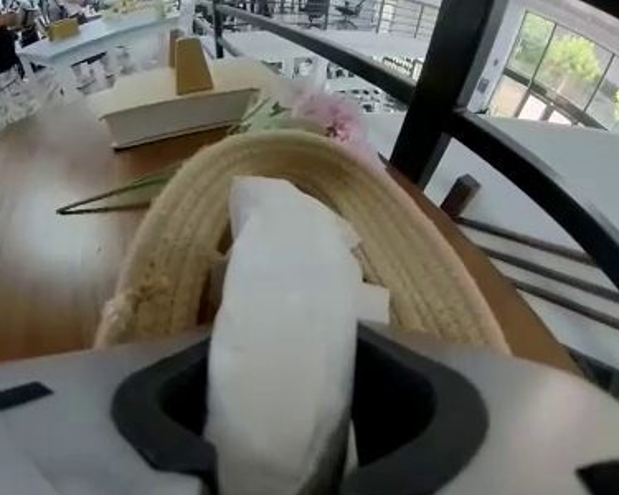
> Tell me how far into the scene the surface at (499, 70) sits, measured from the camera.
It's roughly 499.2 cm from the lens.
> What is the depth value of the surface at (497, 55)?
About 472.1 cm from the camera.
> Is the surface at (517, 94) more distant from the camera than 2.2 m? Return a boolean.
true
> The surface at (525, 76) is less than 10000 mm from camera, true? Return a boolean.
true
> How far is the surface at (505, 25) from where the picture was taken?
The depth is 401.6 cm.
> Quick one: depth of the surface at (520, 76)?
Somewhere near 479.5 cm.
